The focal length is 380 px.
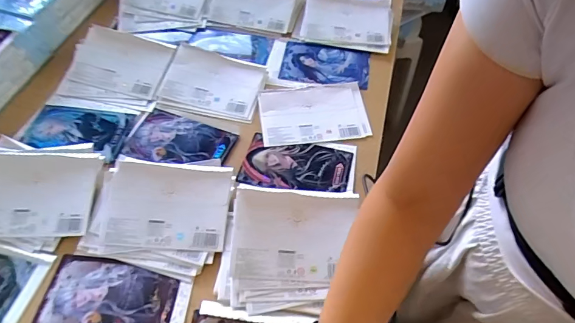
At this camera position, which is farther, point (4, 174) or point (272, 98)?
point (272, 98)

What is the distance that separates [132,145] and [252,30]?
36.0 cm

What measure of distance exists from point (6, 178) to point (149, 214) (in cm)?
22.5

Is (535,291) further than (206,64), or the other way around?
(206,64)

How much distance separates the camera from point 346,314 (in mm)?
321

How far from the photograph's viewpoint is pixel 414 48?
1.357m

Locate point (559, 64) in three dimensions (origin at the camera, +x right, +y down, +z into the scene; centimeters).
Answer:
(14.1, -5.0, 20.0)

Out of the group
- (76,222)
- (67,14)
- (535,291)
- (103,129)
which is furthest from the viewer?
(67,14)

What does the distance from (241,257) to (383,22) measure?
0.591 m

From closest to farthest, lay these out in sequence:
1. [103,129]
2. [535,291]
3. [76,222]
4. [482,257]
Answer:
[535,291]
[482,257]
[76,222]
[103,129]

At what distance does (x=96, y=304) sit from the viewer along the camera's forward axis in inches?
19.77

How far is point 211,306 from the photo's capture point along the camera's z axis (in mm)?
500

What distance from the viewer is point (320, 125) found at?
0.671 meters

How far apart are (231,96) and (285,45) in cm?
18.3

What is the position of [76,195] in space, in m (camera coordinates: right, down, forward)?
(-0.308, 0.049, 0.562)

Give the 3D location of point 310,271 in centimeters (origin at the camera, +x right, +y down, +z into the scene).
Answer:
(3.1, 14.7, 51.5)

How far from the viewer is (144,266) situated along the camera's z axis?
0.534m

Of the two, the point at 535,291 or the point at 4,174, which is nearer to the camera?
the point at 535,291

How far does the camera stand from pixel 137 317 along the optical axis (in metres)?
0.493

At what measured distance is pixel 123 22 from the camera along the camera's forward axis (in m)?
0.846

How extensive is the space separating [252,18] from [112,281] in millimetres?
581

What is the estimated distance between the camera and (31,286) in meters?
0.518

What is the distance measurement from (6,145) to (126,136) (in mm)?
180
